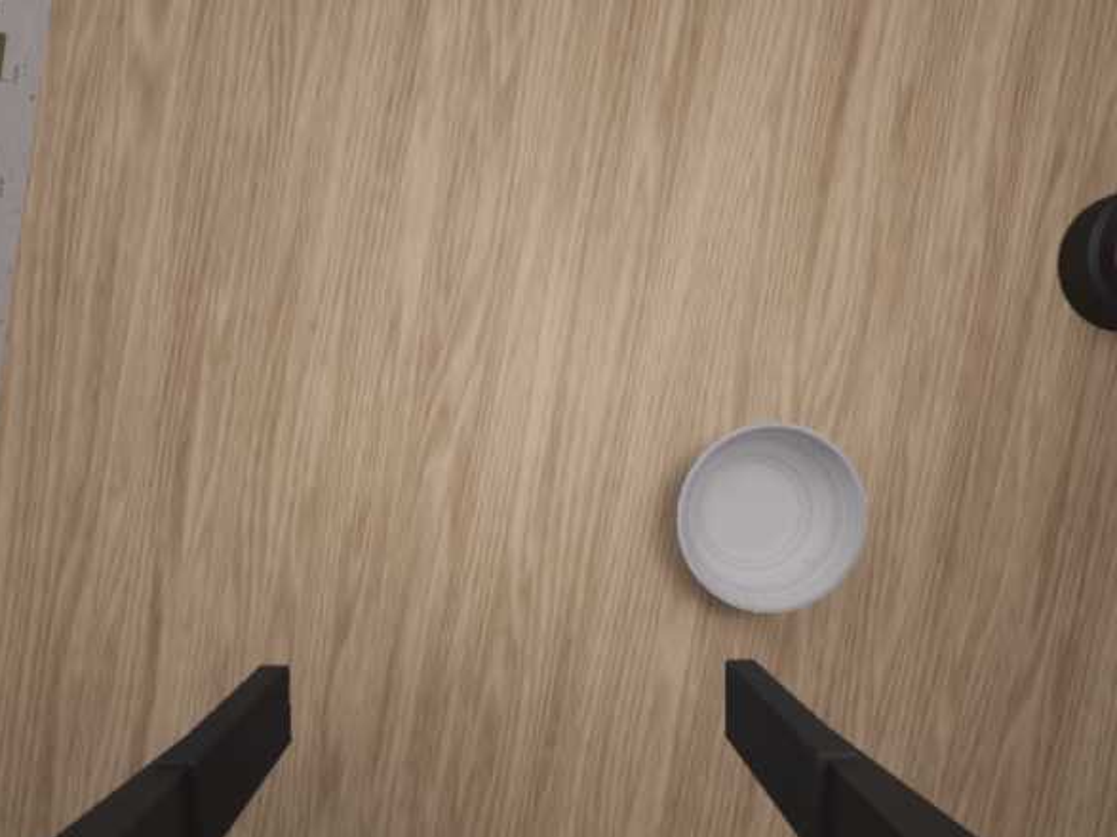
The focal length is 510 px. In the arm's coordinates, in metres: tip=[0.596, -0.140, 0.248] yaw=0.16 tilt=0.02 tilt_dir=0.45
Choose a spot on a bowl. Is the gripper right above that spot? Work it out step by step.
Bowl: at (771, 516)
Where the gripper would land: (501, 532)
Error right in the image: about 0.177 m
Error up in the image: about 0.008 m
Image right, in the arm's axes = (cos(yaw), sin(yaw)) = (cos(0.16), sin(0.16)) = (0.987, 0.159)
Image up, in the arm's axes = (-sin(yaw), cos(yaw)) = (-0.159, 0.987)
Move = error right * image right + error up * image up = 0.177 * (0.987, 0.159) + 0.008 * (-0.159, 0.987) = (0.173, 0.036) m
Goal = tip + move = (0.596, -0.140) + (0.173, 0.036) = (0.769, -0.104) m
Length of the move = sqrt(0.173^2 + 0.036^2) = 0.177 m
Lined up (within 0.02 m)? 0.177 >= 0.02, so no
